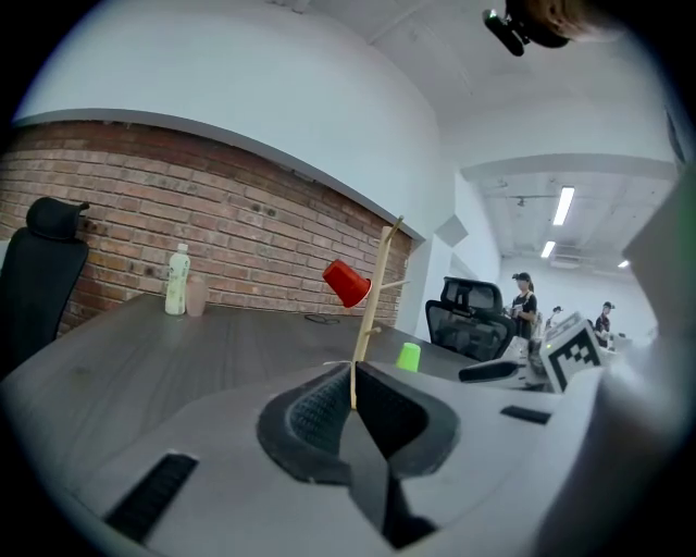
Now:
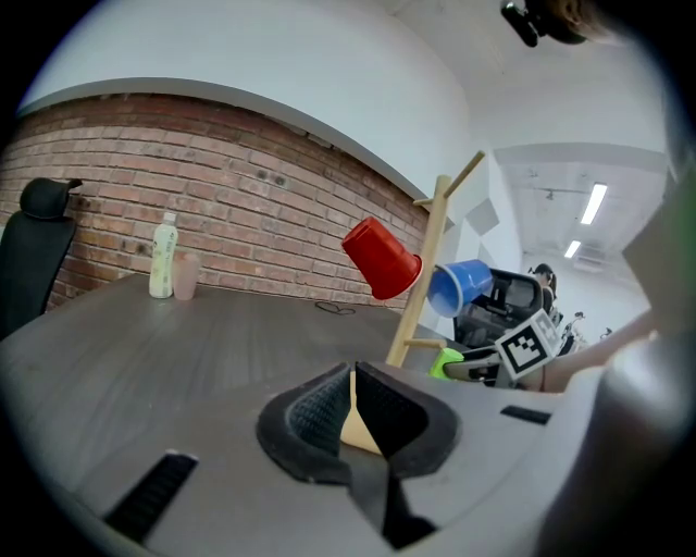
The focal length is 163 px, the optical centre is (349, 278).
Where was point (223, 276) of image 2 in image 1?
[225, 295]
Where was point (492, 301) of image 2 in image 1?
[456, 305]
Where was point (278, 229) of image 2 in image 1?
[271, 253]
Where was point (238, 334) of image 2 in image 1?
[248, 340]
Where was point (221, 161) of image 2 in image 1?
[220, 195]
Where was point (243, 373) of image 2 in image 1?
[258, 365]
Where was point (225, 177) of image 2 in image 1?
[224, 210]
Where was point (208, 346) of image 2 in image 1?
[228, 349]
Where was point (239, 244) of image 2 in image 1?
[238, 267]
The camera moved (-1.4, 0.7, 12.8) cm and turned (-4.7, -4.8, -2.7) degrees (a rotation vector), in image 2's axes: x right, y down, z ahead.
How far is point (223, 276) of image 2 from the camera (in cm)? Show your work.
In image 1: (225, 295)
Lens distortion: too large to triangulate
Depth by eye ~ 52.1 cm
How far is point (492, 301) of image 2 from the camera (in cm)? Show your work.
In image 1: (456, 305)
Lens distortion: too large to triangulate
Depth by eye ~ 57.9 cm
